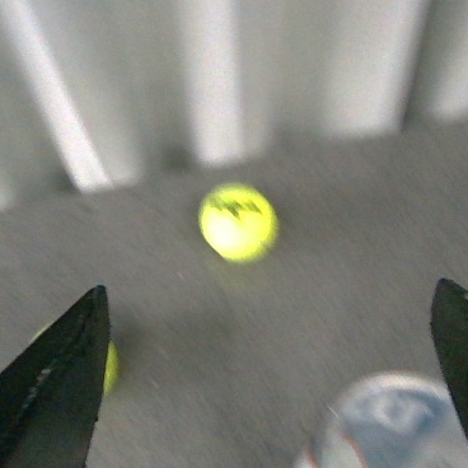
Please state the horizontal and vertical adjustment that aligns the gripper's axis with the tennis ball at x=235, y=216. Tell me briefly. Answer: The gripper should go 12 mm right and 186 mm down.
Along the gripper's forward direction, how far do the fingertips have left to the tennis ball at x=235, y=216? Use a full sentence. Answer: The fingertips would draw level with the tennis ball at x=235, y=216 after a forward move of 326 mm.
